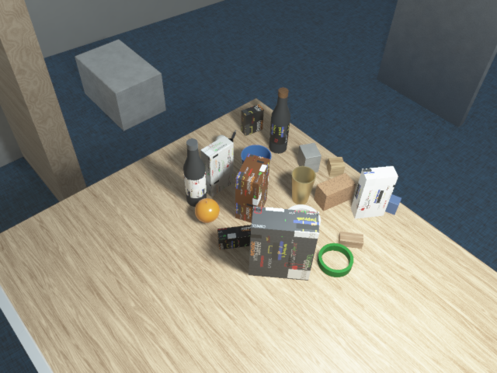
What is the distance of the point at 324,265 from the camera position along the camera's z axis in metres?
1.27

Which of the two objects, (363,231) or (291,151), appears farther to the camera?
(291,151)

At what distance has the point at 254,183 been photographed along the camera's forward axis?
126.1 cm

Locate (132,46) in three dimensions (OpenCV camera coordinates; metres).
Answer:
(-0.883, -1.067, 3.669)

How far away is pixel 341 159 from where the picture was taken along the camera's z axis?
4.950ft

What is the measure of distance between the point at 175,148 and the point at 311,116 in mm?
1753

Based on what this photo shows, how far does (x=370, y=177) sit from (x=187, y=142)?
49.5 centimetres

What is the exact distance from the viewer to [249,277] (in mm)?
1266

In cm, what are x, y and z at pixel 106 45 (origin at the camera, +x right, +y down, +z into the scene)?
(-92.1, -91.6, 313.5)

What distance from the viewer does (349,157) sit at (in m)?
2.92

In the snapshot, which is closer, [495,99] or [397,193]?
[397,193]

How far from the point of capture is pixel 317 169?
1517mm

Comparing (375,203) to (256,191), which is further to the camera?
(375,203)

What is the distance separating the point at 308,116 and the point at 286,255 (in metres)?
2.10

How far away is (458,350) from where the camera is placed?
1148 millimetres

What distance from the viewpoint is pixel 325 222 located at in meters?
1.40

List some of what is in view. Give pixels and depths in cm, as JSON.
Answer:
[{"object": "box", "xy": [283, 242], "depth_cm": 114.9}, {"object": "block", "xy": [351, 239], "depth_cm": 132.4}]

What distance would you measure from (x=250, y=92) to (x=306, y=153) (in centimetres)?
193.6
